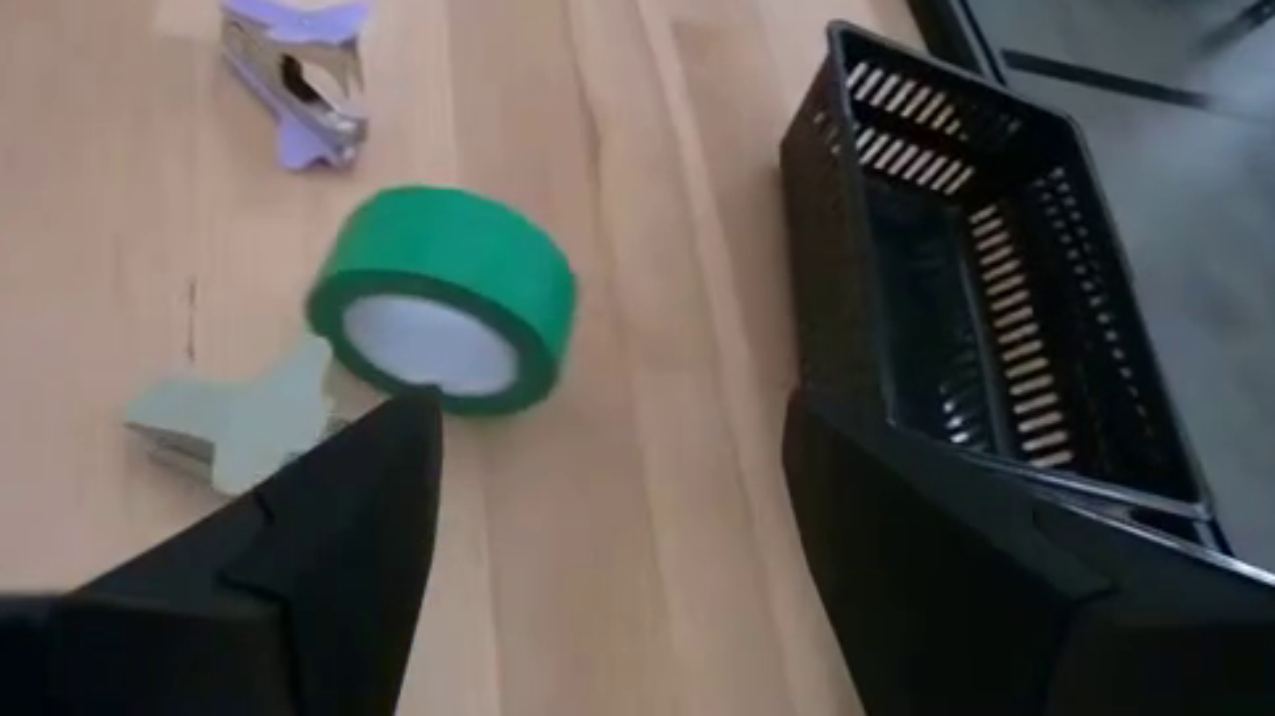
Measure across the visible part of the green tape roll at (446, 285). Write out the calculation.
Physical size ≈ 5.7 cm
Opposite edges: (327, 258), (567, 338)
Apparent size = sqrt((567 - 327)^2 + (338 - 258)^2) = 253 px
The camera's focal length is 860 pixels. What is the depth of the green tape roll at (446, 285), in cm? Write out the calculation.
Depth = focal length * physical size / apparent size = 860 * 5.7 / 253 = 19.4 cm
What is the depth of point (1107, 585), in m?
0.06
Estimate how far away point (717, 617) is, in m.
0.23
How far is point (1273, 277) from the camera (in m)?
2.14
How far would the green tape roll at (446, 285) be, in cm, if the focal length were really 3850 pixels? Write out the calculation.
Depth = focal length * physical size / apparent size = 3850 * 5.7 / 253 = 86.7 cm
